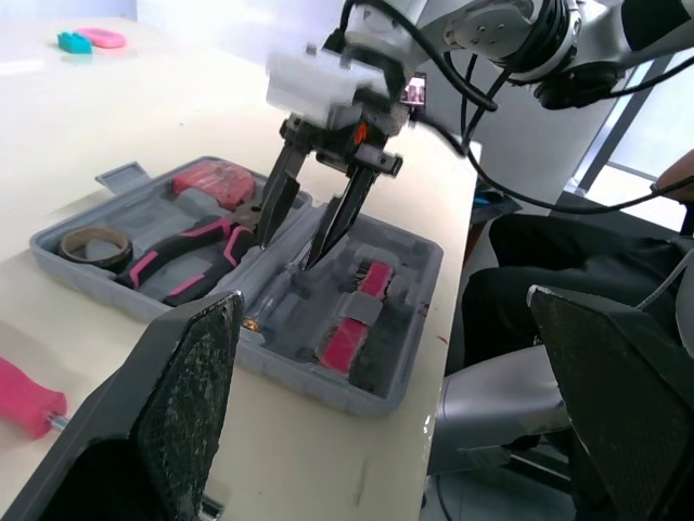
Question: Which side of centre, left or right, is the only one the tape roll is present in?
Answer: left

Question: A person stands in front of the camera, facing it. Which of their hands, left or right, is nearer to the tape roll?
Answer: right

